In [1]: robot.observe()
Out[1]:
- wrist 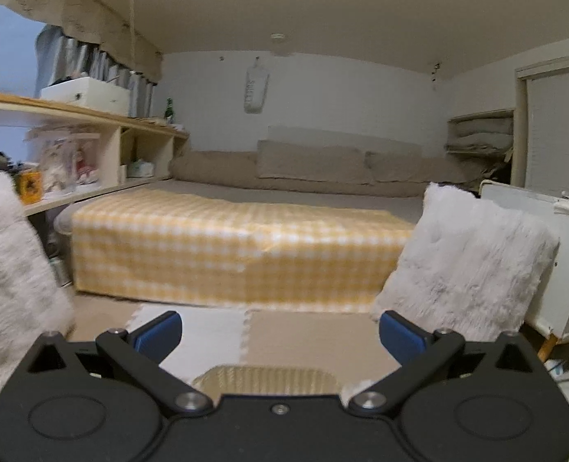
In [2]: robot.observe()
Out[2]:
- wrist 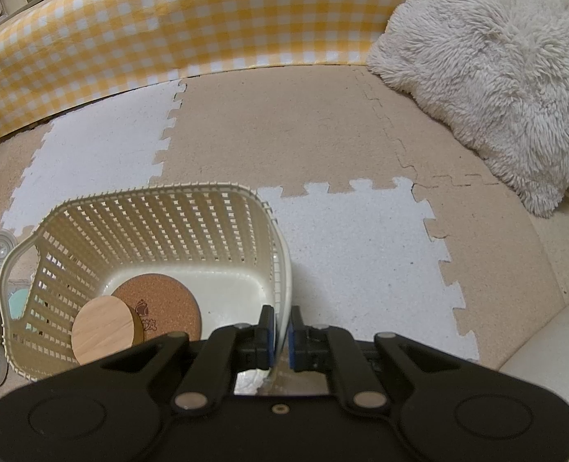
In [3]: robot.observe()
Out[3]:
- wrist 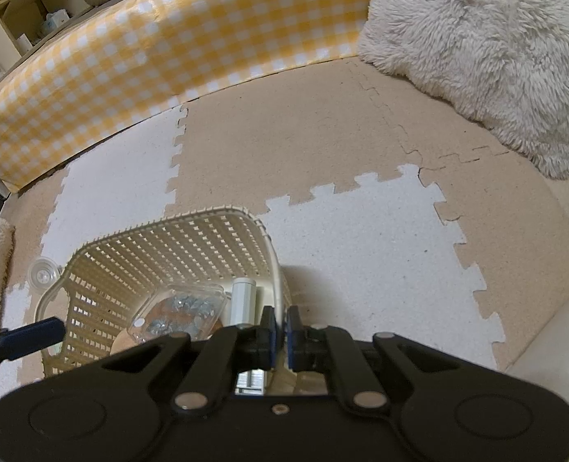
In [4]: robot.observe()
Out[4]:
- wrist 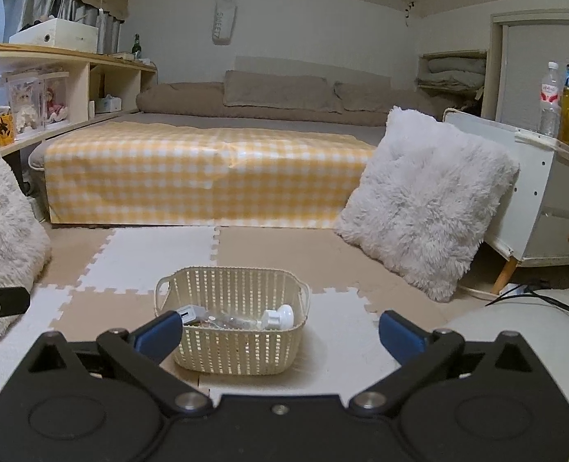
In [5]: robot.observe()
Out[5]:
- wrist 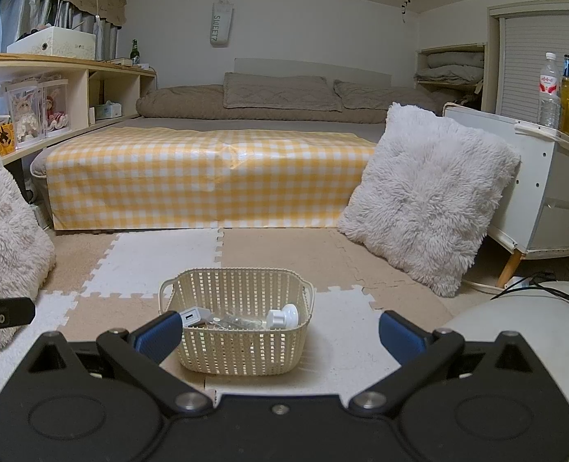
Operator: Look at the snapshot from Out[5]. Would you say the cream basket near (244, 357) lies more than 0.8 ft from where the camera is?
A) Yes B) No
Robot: A) Yes
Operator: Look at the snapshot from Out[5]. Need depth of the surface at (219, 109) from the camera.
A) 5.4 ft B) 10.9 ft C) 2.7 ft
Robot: A) 5.4 ft
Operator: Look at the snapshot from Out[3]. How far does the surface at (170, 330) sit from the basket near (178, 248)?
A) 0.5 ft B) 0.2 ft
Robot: B) 0.2 ft
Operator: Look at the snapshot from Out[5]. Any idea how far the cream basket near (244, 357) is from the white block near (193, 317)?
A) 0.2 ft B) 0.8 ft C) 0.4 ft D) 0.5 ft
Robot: C) 0.4 ft
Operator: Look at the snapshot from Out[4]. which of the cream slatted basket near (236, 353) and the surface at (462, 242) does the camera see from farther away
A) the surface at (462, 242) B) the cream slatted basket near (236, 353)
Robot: A) the surface at (462, 242)
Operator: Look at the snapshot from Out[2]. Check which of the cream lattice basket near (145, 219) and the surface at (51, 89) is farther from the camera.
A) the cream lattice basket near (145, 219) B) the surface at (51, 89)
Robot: B) the surface at (51, 89)
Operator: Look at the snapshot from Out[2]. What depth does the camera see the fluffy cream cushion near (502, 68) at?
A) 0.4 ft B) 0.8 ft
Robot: B) 0.8 ft
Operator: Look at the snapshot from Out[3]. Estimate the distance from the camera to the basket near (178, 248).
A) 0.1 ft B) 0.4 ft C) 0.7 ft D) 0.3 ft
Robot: C) 0.7 ft
